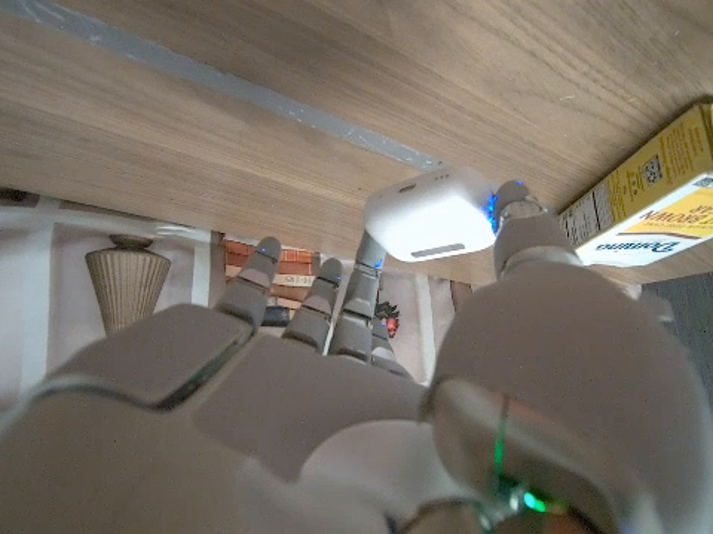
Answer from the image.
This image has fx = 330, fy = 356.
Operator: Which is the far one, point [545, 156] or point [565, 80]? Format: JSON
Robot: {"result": "point [545, 156]"}
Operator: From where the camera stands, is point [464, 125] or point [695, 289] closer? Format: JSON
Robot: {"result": "point [464, 125]"}
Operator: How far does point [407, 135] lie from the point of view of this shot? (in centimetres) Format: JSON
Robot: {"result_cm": 25}
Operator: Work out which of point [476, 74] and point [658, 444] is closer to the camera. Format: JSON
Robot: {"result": "point [658, 444]"}
